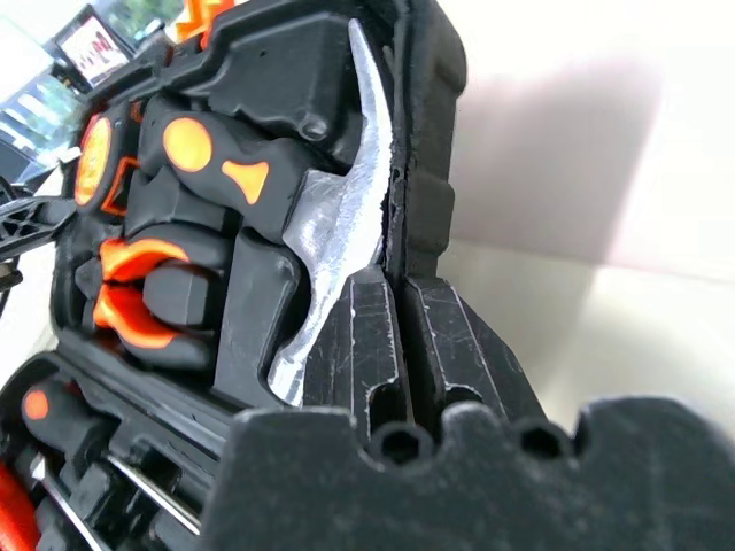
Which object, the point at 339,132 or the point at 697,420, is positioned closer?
the point at 697,420

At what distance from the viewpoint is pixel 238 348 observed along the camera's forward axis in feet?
0.445

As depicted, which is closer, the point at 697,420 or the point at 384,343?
the point at 697,420

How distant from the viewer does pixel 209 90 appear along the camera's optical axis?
6.32 inches

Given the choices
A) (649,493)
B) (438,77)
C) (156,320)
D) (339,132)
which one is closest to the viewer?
(649,493)

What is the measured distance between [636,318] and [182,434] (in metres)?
0.140

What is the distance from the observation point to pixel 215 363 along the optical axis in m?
0.148

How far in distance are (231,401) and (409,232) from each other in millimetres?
76

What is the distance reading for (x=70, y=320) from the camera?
0.669 feet

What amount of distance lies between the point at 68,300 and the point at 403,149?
0.610 ft

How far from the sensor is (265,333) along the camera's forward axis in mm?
129

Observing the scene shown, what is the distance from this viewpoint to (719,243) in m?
0.128

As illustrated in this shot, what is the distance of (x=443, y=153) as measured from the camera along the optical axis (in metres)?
0.110

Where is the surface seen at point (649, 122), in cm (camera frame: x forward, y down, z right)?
(15.9, -5.4, 10.2)

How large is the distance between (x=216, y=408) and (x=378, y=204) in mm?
75

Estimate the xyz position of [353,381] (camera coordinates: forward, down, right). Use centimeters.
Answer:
(6.2, 1.5, -0.1)

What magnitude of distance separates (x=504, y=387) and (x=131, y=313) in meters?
0.150

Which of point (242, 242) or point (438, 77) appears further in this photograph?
point (242, 242)

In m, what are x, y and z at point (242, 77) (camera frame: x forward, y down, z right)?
(0.150, -0.065, -0.039)

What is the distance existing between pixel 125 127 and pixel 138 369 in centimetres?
10.5

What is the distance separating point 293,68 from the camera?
0.444ft

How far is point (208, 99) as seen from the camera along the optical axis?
0.530ft

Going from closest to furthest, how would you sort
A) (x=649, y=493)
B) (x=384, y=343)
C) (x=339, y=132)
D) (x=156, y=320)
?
(x=649, y=493) → (x=384, y=343) → (x=339, y=132) → (x=156, y=320)
